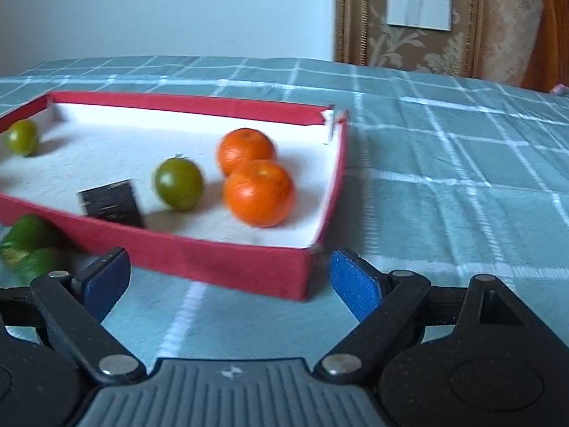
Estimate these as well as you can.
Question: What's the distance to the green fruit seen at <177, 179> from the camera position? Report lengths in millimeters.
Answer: 244 mm

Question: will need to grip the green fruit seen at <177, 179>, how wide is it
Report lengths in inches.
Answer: 1.3 in

